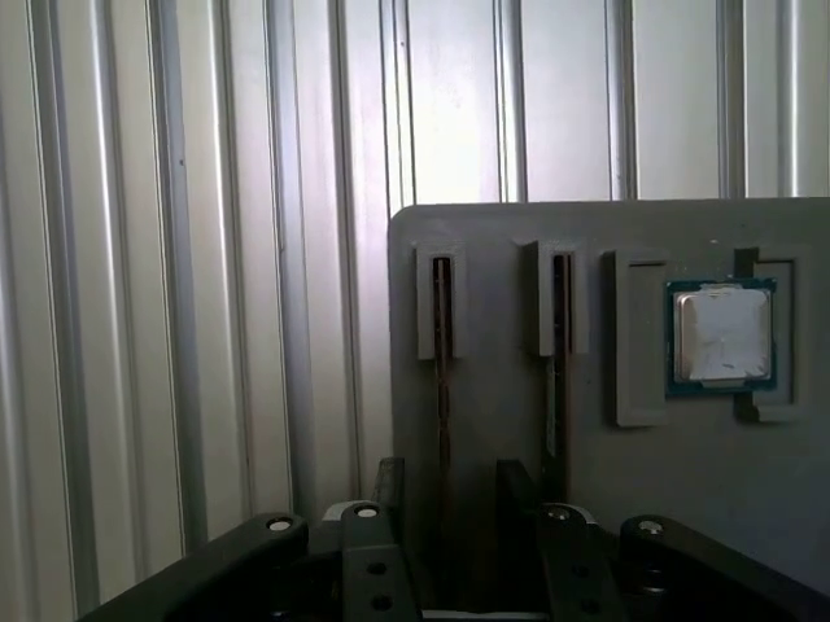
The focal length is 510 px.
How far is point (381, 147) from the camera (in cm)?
17.6
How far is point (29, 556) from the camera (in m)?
0.181
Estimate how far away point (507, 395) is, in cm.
17.2
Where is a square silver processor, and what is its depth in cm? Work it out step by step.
Location: (721, 320)
Edge pixels: (723, 284), (723, 382)
Size in pixels = 382 - 284 = 98 px
Actual size ≈ 3.2 cm
Distance from the camera = focal length × actual size / size in pixels = 510 × 3.2 / 98 = 16.7 cm
